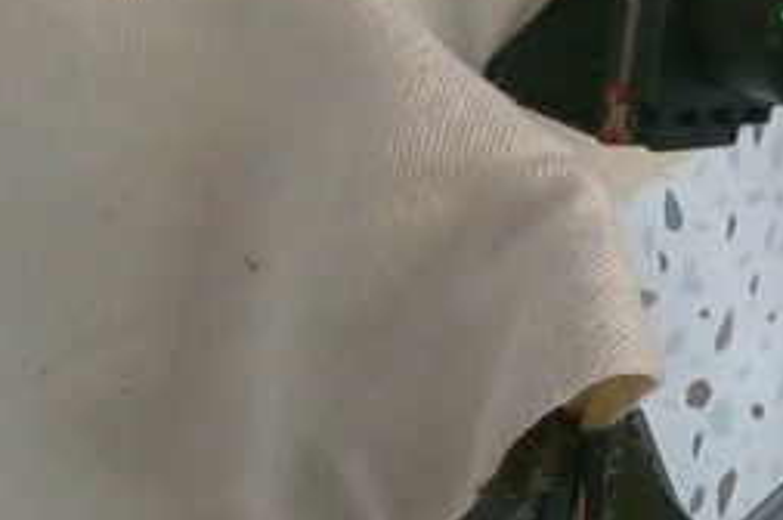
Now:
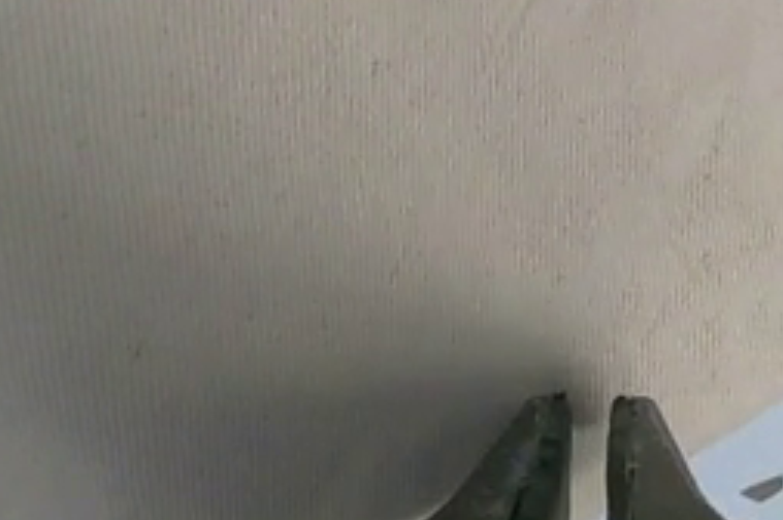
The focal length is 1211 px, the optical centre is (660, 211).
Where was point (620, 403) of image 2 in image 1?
on the gripper
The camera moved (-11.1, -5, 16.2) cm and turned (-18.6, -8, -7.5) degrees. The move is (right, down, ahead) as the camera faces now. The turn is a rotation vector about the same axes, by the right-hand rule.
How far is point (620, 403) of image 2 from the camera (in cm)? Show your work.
Same point in image 1: it moves with the camera, so can't triangulate
Estimated depth ≈ 14.2 cm
